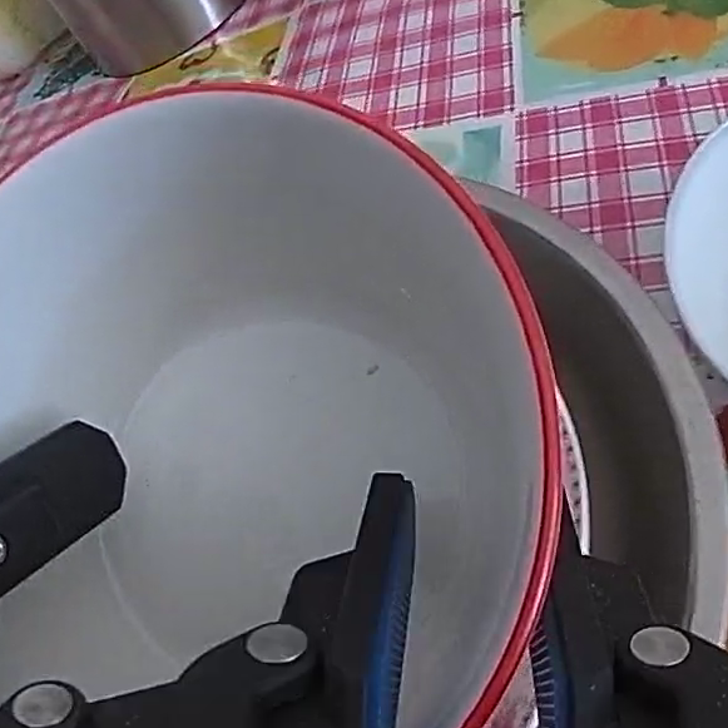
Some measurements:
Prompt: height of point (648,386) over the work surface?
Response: 5.6 cm.

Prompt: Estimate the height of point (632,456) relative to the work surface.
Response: 5.4 cm.

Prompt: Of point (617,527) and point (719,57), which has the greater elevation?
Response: Point (617,527).

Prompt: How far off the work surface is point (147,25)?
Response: 2.3 cm.

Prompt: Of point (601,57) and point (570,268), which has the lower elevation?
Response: Point (601,57).

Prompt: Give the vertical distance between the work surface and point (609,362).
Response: 5.3 cm.

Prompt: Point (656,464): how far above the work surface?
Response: 5.5 cm.

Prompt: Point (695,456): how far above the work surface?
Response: 6.0 cm.

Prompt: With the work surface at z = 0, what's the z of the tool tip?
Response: 8.3 cm.

